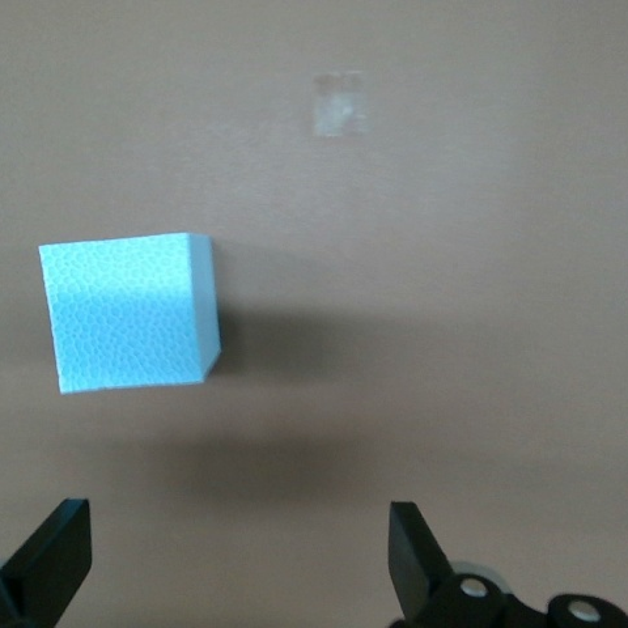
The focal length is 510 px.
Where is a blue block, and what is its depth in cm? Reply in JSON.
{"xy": [131, 300], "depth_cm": 18.2}
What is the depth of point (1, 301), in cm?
25.2
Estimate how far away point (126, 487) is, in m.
0.267
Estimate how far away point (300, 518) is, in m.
0.268
